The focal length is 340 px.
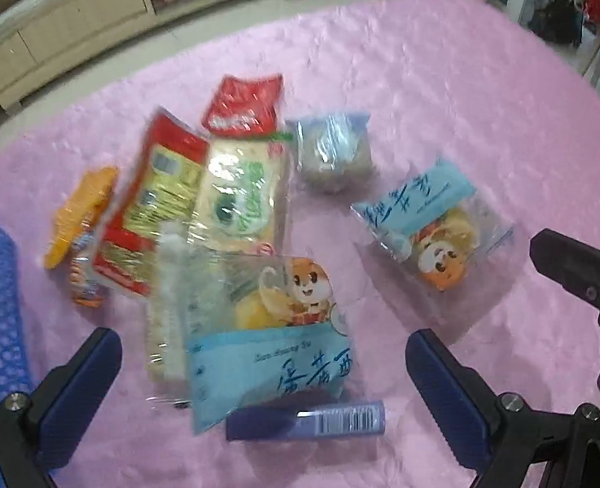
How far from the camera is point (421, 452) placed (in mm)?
154

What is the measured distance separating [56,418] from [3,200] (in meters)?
0.323

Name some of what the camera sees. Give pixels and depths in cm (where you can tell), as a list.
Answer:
- cartoon animal (311, 285)
- small red packet (242, 104): 26.9 cm
- orange packet (81, 214): 20.4 cm
- dark blue tube (306, 419)

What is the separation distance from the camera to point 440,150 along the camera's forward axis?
250 mm

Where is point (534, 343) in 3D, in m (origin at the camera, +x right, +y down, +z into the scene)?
(0.159, 0.067, 0.177)

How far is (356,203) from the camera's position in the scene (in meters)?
0.228

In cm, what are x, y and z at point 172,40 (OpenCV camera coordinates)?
(-50.2, -83.5, 111.7)

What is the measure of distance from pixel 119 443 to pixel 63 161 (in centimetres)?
26.1

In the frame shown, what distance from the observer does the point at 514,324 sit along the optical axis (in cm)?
18.5

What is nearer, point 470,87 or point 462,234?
point 462,234

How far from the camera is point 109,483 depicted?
14.1cm

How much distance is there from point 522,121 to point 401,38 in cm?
16.9

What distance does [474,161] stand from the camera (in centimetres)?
24.5

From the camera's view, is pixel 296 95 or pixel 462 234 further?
pixel 296 95

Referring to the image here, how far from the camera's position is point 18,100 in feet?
3.243

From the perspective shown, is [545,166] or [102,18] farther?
[102,18]

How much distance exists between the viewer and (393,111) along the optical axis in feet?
0.889

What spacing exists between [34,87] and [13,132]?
24.0cm
